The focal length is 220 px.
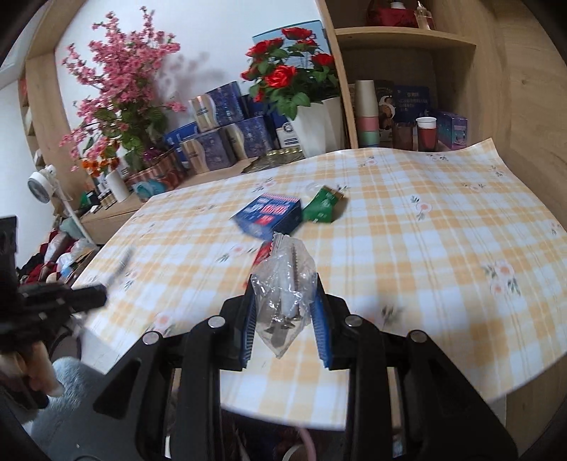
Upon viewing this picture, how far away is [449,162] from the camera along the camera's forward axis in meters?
0.428

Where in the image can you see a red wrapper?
[262, 251]

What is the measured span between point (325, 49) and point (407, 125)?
16.09 inches

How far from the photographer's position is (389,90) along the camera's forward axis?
57.1 centimetres

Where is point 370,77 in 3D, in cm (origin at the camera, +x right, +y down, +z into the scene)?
(33.4, -58.0, 65.3)

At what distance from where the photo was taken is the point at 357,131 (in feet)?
1.808

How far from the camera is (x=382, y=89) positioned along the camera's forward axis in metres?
0.574

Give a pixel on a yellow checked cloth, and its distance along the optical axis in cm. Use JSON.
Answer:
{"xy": [425, 266], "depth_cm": 23.2}

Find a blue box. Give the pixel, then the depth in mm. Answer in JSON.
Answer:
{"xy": [270, 214], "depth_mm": 343}

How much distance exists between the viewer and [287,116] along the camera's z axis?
478mm

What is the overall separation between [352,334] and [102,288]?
8.52 inches

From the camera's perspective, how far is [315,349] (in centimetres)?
19.3

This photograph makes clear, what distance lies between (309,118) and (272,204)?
31.8 centimetres

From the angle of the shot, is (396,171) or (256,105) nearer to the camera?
(396,171)

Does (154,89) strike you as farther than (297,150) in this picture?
Yes

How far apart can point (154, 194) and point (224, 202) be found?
1.696ft

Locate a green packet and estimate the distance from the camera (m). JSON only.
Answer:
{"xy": [322, 205], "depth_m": 0.346}

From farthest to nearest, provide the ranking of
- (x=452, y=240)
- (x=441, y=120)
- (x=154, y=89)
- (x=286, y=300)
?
1. (x=154, y=89)
2. (x=441, y=120)
3. (x=452, y=240)
4. (x=286, y=300)

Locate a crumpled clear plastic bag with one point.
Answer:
[283, 283]

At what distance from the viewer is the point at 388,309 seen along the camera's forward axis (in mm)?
205

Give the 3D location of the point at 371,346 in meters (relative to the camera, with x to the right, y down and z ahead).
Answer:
(0.031, 0.042, 0.064)

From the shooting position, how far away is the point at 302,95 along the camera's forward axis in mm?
450
